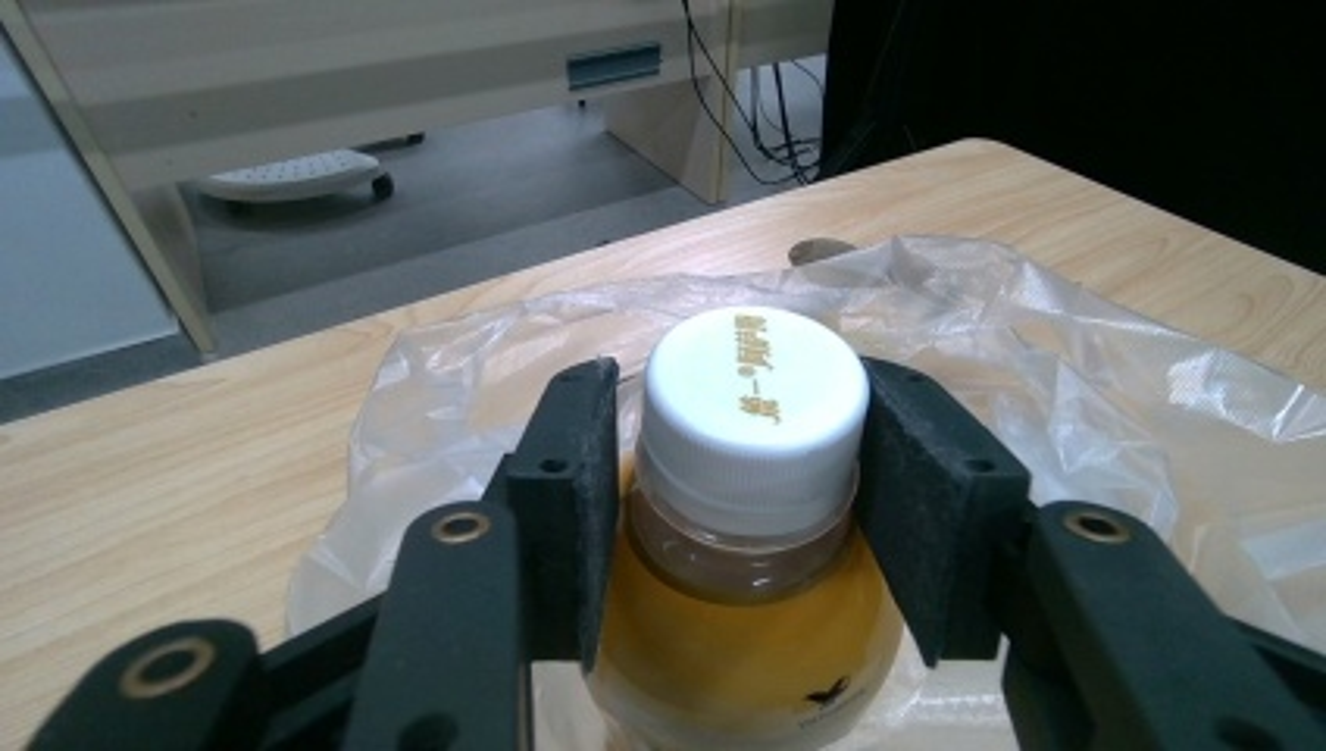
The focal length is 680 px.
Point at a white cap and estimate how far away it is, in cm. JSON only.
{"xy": [758, 392], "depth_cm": 8.4}
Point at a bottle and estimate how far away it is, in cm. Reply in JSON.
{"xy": [752, 621], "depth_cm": 8.9}
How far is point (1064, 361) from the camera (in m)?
0.26
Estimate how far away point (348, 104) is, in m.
1.18
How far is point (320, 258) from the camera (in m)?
1.52
